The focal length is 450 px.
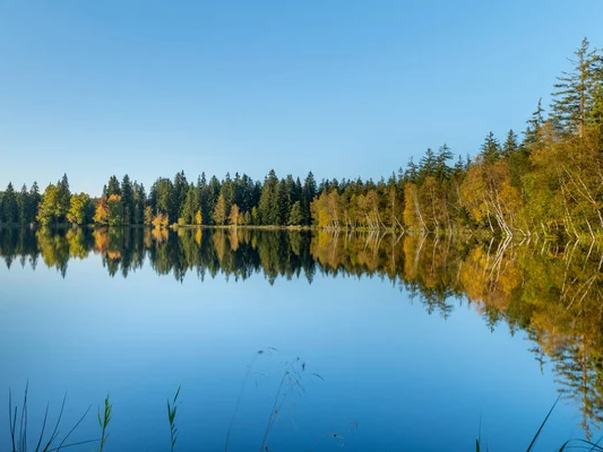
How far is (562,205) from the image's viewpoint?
40.5 m

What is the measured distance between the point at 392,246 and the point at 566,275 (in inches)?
985

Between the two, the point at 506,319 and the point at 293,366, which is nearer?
the point at 293,366

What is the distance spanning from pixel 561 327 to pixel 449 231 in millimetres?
61506

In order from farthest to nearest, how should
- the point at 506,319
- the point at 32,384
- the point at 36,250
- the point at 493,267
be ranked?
the point at 36,250, the point at 493,267, the point at 506,319, the point at 32,384

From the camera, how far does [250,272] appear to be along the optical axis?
77.8 ft

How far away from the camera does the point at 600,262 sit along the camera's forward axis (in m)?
23.4

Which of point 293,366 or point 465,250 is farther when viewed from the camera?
point 465,250

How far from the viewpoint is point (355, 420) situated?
21.2ft

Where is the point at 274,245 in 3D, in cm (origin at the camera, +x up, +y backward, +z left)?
(-205, -4633, 280)

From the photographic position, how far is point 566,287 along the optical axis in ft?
54.0

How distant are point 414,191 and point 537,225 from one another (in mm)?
25066

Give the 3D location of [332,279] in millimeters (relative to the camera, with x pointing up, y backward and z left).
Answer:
(-2612, -21818, -1483)

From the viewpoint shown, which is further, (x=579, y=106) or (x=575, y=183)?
(x=579, y=106)

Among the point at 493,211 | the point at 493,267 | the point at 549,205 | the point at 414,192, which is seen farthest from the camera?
the point at 414,192

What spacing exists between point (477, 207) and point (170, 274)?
151 ft

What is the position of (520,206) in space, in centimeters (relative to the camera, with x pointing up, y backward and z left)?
(219, -4987, -2432)

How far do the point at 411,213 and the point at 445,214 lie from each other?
26.2 feet

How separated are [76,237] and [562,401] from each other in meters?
62.8

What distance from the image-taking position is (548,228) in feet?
162

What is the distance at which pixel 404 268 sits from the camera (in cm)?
2576

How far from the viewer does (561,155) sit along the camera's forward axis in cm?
3793

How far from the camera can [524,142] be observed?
6300cm
